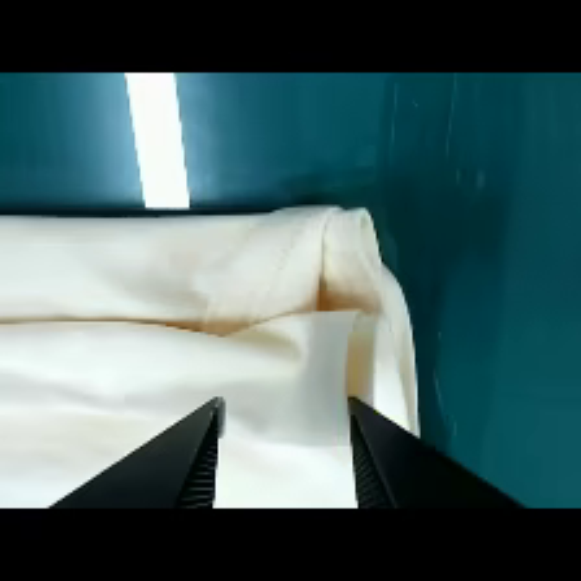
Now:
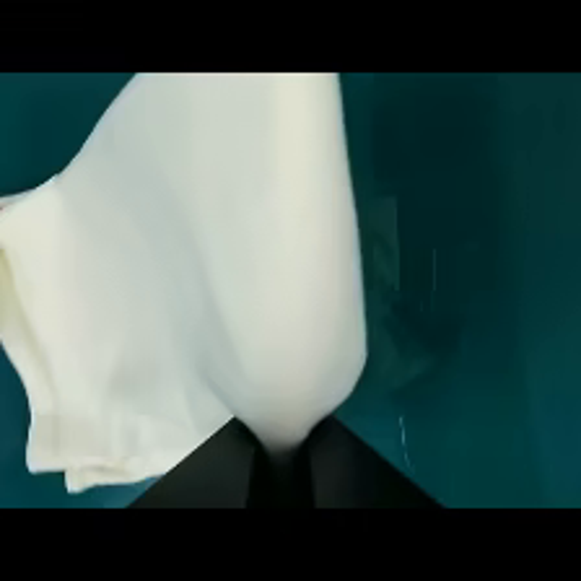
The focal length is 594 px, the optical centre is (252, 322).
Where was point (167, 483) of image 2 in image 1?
on the gripper
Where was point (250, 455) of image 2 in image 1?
on the gripper
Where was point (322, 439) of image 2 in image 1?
on the gripper
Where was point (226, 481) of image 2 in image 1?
on the gripper
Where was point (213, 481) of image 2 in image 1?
on the gripper
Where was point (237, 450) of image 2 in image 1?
on the gripper
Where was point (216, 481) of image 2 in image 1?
on the gripper
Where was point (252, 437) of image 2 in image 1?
on the gripper
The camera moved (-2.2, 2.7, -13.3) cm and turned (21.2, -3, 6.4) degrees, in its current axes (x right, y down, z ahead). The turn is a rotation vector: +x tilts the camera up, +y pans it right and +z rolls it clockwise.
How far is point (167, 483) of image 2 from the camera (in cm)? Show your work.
Match in image 1: it moves with the camera, so can't triangulate
Depth: about 11.5 cm
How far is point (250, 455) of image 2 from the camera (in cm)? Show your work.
Match in image 1: it moves with the camera, so can't triangulate
Depth: about 13.1 cm
